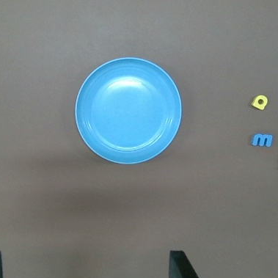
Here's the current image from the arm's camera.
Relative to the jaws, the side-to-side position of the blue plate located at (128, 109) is 2.2 inches to the right.
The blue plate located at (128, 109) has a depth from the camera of 21.3 inches.
